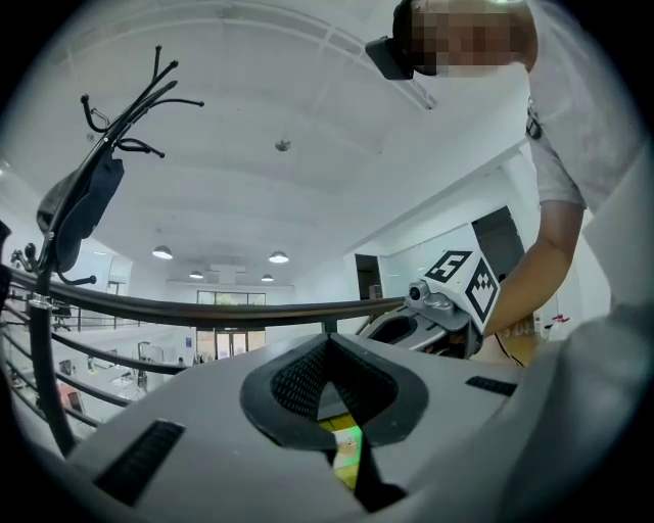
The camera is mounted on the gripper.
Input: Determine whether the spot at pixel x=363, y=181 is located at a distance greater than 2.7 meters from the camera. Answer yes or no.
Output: Yes.
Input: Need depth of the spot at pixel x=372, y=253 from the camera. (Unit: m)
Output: 5.25 meters.
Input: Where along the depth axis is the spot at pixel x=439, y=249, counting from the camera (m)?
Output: 3.95 meters.
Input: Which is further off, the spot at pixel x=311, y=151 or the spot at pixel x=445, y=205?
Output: The spot at pixel x=445, y=205.
